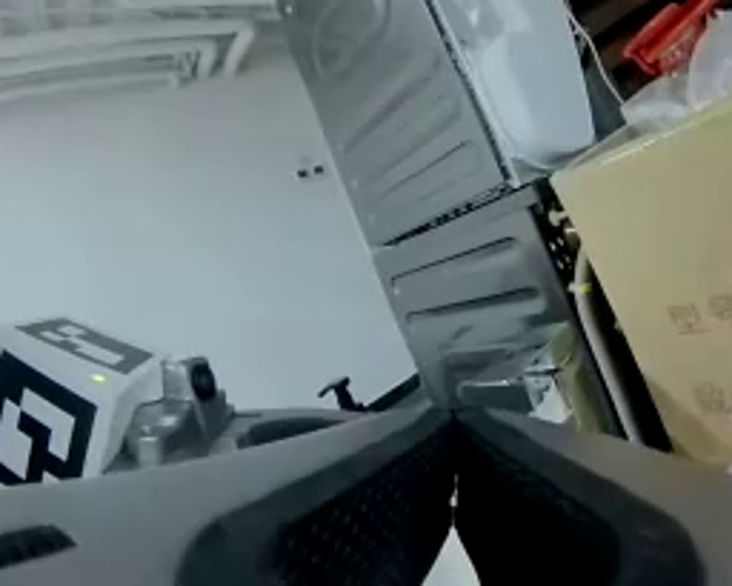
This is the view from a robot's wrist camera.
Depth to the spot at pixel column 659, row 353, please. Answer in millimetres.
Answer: about 291 mm
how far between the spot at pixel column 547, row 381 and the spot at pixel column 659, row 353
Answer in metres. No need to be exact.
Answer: about 0.09 m
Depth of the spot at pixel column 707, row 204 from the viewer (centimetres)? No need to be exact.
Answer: about 21 cm
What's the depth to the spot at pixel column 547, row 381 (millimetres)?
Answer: about 326 mm
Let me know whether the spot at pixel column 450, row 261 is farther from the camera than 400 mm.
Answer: yes
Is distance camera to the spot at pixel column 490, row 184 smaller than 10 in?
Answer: no
